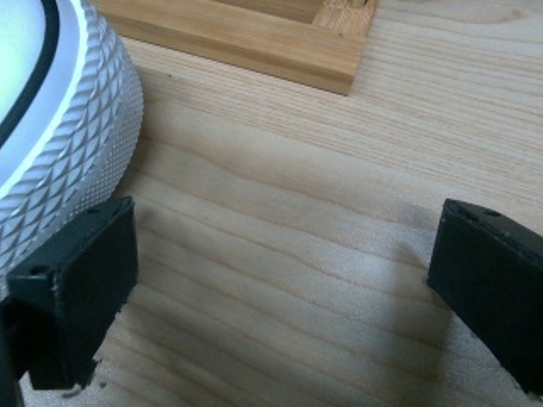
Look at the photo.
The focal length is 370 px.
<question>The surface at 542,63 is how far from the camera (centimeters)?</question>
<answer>14.6 centimeters</answer>
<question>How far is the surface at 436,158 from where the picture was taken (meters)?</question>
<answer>0.124 meters</answer>
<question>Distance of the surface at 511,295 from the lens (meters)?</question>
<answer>0.070 meters</answer>
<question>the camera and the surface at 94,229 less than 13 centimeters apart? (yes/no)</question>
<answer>yes</answer>
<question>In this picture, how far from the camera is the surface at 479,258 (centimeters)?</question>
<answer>7.8 centimeters</answer>
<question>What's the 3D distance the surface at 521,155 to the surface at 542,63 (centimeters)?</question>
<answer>4.7 centimeters</answer>
